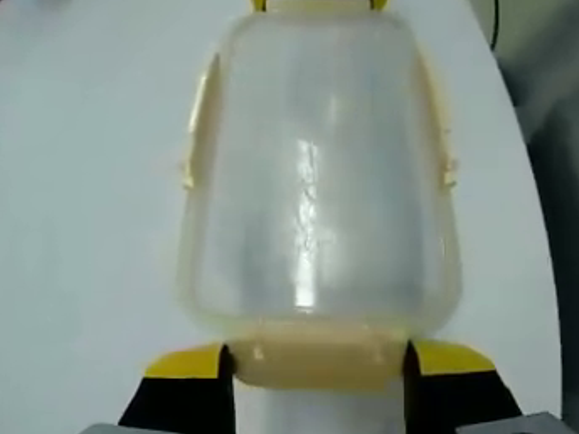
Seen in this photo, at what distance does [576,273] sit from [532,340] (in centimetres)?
7.0

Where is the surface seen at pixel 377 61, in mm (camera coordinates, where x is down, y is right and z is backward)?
(-97, 55, -205)

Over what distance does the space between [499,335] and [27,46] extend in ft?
2.308

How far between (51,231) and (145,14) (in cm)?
29.2

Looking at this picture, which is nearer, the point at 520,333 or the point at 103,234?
the point at 520,333

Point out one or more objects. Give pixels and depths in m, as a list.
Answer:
- container (320, 185): 0.209 m
- end latches (317, 357): 0.120 m

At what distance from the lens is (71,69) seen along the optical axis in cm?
36.1

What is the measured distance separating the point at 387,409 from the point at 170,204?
8.45 inches

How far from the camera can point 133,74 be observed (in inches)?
13.17

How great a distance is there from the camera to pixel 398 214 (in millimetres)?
203

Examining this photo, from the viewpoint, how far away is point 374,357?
116mm

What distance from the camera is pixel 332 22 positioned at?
0.200 meters

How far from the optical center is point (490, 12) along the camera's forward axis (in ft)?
4.524

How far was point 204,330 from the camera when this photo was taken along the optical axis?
0.231m

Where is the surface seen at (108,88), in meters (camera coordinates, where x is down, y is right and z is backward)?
(-0.133, -0.199, -0.334)

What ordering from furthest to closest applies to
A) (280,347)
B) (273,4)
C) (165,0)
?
1. (165,0)
2. (273,4)
3. (280,347)

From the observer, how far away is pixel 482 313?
209 millimetres

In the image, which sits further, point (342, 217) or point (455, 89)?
point (455, 89)
